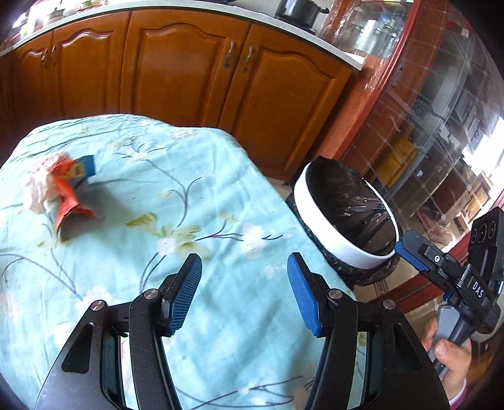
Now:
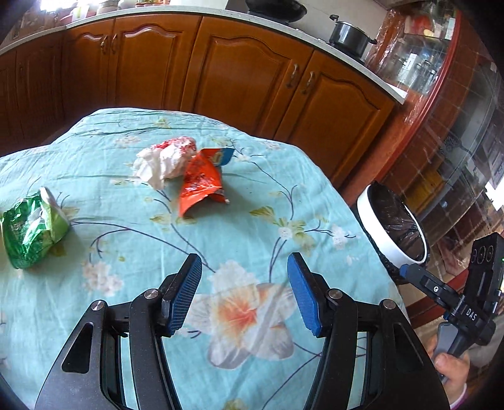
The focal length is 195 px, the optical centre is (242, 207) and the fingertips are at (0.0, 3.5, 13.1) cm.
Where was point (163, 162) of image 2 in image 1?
[38, 185]
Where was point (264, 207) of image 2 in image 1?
[146, 214]
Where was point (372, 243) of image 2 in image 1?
[313, 239]
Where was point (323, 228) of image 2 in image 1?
[227, 231]
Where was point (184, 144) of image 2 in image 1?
[52, 162]
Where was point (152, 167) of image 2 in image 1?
[32, 192]
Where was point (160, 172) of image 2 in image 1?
[38, 196]
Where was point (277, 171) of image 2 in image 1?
[177, 164]
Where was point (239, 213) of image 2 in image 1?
[113, 228]
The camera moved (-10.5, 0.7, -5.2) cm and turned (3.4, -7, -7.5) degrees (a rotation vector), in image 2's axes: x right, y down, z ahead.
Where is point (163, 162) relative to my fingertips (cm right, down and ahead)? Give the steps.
Same point in image 1: (38, 185)
Lens distortion: too large to triangulate
Depth: about 19.0 cm
Right of the camera: about -8.3 cm
Down from the camera: about -4.7 cm
Offset = (right, down, depth) - fingertips = (-8.3, -4.7, 19.0) - (0.0, 3.5, 13.1) = (-8.3, -8.2, 5.9) cm
Would closing now pinch that exact spot? no
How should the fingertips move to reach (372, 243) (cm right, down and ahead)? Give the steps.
Same point in image 1: (313, 239)
Lens distortion: too large to triangulate
Depth: about 26.5 cm
Right of the camera: about 21.4 cm
Down from the camera: about 5.9 cm
Offset = (right, down, depth) - fingertips = (21.4, 5.9, 26.5) - (0.0, 3.5, 13.1) = (21.4, 2.4, 13.4) cm
Would closing now pinch that exact spot? no
